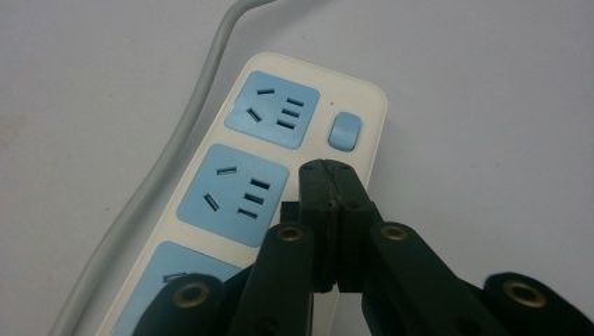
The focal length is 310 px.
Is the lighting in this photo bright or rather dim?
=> Rather dim
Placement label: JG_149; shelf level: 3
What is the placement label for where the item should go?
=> JG_149
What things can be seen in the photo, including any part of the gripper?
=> Power strip, grey cord, black gripper
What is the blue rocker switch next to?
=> The end blue socket panel
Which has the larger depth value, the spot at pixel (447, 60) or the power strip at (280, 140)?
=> The spot at pixel (447, 60).
